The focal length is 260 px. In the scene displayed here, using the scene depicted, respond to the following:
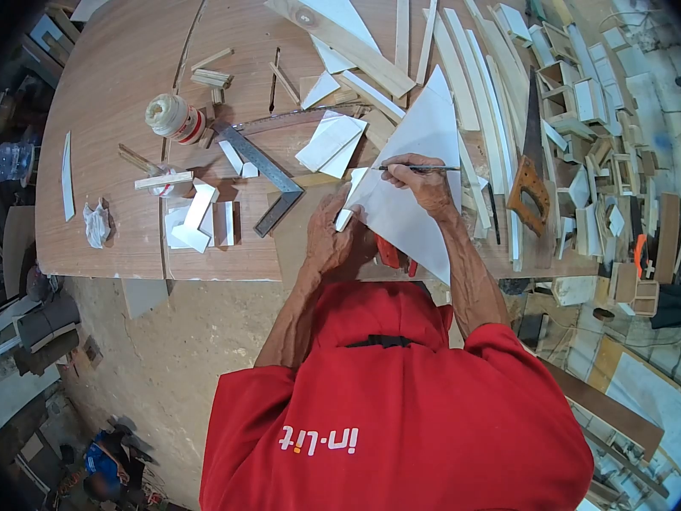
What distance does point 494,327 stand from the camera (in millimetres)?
313

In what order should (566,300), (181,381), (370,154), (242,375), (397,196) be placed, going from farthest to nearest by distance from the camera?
1. (181,381)
2. (566,300)
3. (370,154)
4. (397,196)
5. (242,375)

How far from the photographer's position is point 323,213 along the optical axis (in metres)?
0.399

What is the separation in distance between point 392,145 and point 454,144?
14.5 centimetres

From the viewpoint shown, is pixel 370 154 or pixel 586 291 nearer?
pixel 370 154

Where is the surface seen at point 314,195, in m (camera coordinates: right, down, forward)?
(-0.047, -0.110, 0.472)

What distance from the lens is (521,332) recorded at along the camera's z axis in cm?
142.7

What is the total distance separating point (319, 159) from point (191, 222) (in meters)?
0.268

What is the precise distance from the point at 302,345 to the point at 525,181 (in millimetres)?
551

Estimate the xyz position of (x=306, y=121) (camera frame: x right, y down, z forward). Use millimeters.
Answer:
(-68, -261, 462)

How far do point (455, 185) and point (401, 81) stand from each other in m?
0.243

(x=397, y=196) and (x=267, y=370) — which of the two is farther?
(x=397, y=196)

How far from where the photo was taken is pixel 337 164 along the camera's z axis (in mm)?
457

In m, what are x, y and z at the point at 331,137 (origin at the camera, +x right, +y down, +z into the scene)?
(-0.018, -0.220, 0.455)

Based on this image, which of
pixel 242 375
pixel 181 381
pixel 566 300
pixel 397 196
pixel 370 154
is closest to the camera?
pixel 242 375

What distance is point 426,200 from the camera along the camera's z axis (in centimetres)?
37.1

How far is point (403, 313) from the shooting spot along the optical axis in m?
0.419

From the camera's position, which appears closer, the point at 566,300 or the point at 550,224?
the point at 550,224

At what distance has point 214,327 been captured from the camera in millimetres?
1324

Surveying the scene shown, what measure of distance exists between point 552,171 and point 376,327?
0.574 meters

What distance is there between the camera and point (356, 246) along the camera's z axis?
19.43 inches

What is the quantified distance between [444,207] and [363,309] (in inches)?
8.25

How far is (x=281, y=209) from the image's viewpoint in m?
0.463
